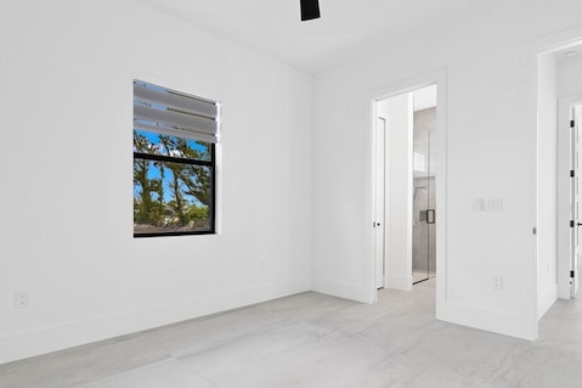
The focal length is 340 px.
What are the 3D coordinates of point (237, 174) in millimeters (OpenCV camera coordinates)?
(-567, -200, 3801)

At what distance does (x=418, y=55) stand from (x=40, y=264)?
373cm

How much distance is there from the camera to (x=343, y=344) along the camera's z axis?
8.43 ft

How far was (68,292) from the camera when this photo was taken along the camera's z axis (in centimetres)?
272

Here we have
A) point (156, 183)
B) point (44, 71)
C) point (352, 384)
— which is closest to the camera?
point (352, 384)

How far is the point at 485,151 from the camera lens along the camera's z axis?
289cm

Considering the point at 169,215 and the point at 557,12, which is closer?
the point at 557,12

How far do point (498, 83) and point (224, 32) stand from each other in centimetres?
266

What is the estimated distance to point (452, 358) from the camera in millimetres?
2263

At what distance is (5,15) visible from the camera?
261 cm

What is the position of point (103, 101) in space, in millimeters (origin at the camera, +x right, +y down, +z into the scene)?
(-1509, -740, 2971)

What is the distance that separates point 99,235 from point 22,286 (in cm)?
58

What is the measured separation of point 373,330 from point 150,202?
7.94 feet

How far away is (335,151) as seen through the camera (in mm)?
4280

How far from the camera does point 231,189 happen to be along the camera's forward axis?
3741mm

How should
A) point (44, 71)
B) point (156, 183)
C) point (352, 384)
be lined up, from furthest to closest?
1. point (156, 183)
2. point (44, 71)
3. point (352, 384)

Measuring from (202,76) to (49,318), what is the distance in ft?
8.14

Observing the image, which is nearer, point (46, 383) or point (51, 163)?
point (46, 383)

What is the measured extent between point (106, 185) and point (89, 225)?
0.35 metres

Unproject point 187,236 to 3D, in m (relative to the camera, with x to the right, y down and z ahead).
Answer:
(-0.99, 0.42, 3.40)

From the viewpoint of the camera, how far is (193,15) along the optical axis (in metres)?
3.38

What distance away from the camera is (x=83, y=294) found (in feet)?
9.13
